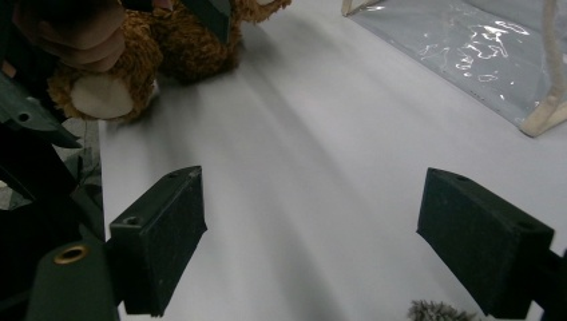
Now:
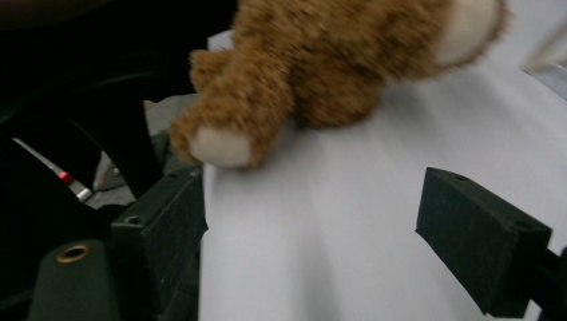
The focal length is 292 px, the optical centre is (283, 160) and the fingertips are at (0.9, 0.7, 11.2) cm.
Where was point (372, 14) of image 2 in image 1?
out of view
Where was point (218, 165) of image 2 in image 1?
[106, 117]
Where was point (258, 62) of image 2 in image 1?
[122, 21]
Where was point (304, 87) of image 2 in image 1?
[170, 42]
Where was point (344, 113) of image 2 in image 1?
[210, 60]
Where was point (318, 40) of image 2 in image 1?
out of view
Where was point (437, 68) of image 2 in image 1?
[264, 9]
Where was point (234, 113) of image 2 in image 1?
[106, 61]
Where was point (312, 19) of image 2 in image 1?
out of view
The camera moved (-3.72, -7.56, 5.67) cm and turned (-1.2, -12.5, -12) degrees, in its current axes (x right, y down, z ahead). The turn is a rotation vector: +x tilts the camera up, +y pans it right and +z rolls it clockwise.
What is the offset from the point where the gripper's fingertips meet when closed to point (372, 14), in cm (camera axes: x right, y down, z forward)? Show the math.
Same point in image 1: out of view, so can't triangulate
Estimated depth ≈ 19.0 cm
Right of the camera = (x - centre x) × depth / focal length = (372 - 283) × 19.0 / 292 = 5.8 cm
Down from the camera = (y - centre y) × depth / focal length = (14 - 160) × 19.0 / 292 = -9.5 cm
Offset = (right, down, depth) - fingertips = (5.8, -9.5, 19.0) - (0.9, 0.7, 11.2) = (4.9, -10.2, 7.8) cm
Between the fingers? no
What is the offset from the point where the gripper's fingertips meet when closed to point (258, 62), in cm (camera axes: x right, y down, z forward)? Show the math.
Same point in image 1: (122, 21)
Lens distortion: small
Corrected for the turn = (122, 21) rotated by (1.2, 12.5, 12) degrees = (225, 3)
Shift in y = 3 - 62 = -59 px
Pixels from centre = 3 - 160 = -157 px
Depth = (focal length × move down - pixels from centre × move ahead) / shift = (292 × (-7.56) - (-157) × 5.67) / (-59) = (-2207.52 - (-890.19)) / (-59) = -1317.33 / (-59) = 22.3 cm
Right of the camera = (x - centre x) × depth / focal length = (258 - 283) × 22.3 / 292 = -1.9 cm
Down from the camera = (y - centre y) × depth / focal length = (62 - 160) × 22.3 / 292 = -7.5 cm
Offset = (right, down, depth) - fingertips = (-1.9, -7.5, 22.3) - (0.9, 0.7, 11.2) = (-2.8, -8.2, 11.1) cm
Between the fingers? no
